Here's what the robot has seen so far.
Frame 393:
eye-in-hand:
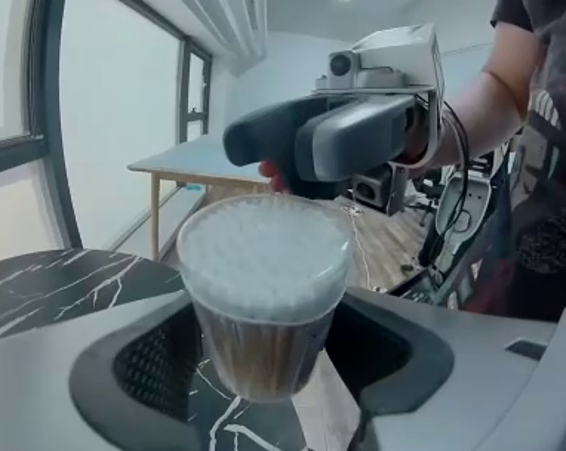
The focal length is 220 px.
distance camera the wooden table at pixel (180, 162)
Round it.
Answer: approx. 1.1 m
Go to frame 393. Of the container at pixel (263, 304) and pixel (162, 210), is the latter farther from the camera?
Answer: yes
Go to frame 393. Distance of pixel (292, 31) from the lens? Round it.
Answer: approx. 3.0 m
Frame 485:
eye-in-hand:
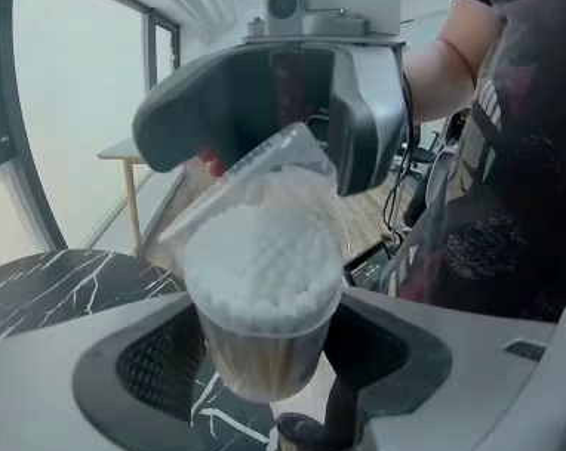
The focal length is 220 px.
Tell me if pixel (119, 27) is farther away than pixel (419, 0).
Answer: no
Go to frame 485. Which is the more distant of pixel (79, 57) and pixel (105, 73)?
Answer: pixel (105, 73)
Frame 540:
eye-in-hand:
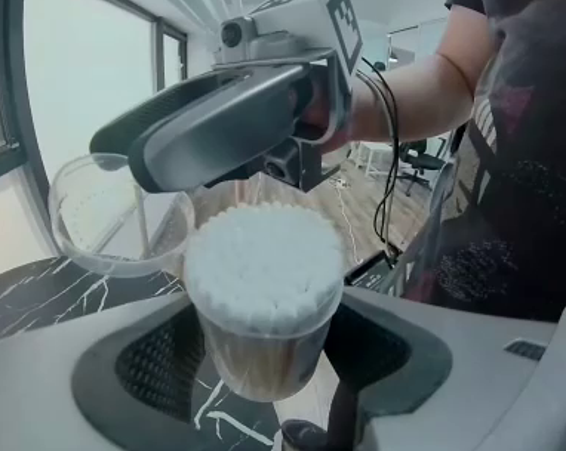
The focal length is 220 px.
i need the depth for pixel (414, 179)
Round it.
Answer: approx. 2.8 m
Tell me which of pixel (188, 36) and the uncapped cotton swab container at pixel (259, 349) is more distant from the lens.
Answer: pixel (188, 36)
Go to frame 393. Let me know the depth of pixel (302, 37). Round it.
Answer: approx. 3.1 m
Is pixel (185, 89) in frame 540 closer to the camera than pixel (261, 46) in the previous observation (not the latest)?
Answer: no
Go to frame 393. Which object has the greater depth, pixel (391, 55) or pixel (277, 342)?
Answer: pixel (391, 55)
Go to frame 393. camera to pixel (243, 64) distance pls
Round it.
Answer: approx. 3.3 m
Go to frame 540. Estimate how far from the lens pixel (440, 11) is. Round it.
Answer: approx. 1.9 m
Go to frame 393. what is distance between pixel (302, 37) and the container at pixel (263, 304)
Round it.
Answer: approx. 4.5 m
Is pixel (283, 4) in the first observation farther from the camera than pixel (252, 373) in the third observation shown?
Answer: yes
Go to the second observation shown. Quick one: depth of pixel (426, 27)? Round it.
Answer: approx. 2.2 m
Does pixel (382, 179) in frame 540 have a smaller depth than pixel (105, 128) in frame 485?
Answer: no
